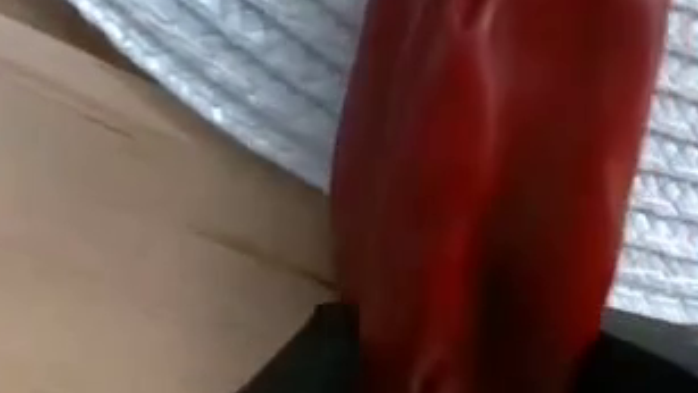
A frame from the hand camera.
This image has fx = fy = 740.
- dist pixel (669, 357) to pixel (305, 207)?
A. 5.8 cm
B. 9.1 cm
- A. 5.8 cm
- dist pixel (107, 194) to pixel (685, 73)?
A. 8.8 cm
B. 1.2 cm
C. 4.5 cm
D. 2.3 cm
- A. 8.8 cm
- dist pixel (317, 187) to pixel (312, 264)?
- 1.3 cm
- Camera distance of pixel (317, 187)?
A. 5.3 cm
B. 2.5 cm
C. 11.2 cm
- C. 11.2 cm
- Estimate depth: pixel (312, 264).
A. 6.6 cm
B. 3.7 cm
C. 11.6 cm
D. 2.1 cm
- C. 11.6 cm
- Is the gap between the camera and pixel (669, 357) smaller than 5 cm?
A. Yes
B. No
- B. No
